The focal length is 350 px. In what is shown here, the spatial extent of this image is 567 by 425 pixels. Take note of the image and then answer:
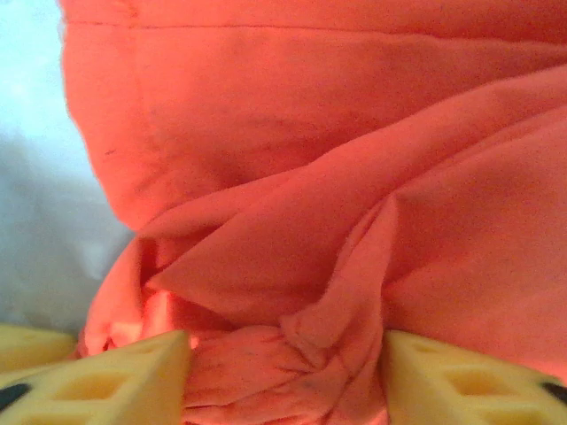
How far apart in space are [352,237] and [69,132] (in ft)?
0.301

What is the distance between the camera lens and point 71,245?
117 mm

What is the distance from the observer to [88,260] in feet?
0.386

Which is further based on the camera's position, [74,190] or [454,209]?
[74,190]

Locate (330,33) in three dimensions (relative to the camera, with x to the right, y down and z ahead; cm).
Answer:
(1.2, -4.7, 8.8)

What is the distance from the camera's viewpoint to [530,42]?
0.084m

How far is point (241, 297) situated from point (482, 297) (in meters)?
0.058

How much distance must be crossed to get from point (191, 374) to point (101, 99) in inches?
3.09

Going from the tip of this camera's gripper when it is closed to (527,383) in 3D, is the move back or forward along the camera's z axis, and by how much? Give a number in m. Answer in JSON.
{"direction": "back", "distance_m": 0.030}

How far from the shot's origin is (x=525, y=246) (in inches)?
3.09

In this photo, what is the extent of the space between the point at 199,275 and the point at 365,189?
0.046 meters

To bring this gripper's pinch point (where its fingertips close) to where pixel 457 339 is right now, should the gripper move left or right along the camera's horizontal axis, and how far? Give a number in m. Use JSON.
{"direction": "right", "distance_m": 0.042}

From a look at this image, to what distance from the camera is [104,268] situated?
0.388 ft

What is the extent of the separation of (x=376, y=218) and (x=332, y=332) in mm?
28

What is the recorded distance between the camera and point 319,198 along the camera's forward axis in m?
0.082

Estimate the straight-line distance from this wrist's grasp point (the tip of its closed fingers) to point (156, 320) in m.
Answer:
0.036

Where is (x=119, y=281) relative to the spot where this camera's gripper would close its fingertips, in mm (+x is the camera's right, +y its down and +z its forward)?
(-45, -18, 0)

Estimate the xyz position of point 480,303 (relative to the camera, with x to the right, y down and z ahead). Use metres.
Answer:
(0.046, 0.020, 0.081)

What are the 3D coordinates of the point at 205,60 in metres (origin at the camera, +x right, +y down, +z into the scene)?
(-0.021, -0.041, 0.092)

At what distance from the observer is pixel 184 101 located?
93 mm

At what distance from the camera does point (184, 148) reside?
96 millimetres

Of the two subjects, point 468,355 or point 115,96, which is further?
point 115,96

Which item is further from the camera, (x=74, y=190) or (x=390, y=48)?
(x=74, y=190)

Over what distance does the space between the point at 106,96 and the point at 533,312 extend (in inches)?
4.83

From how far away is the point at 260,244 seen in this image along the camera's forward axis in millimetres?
86
